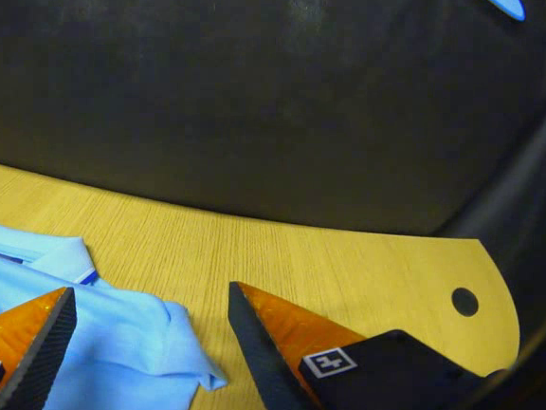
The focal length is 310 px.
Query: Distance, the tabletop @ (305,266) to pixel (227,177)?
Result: 13.0 cm
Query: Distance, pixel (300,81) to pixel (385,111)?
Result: 10.2 cm
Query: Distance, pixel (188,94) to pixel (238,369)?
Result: 25.6 cm
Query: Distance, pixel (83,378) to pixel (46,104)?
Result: 28.4 cm
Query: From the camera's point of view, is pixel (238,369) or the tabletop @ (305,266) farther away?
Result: the tabletop @ (305,266)
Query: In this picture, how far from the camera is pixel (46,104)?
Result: 22.3 cm
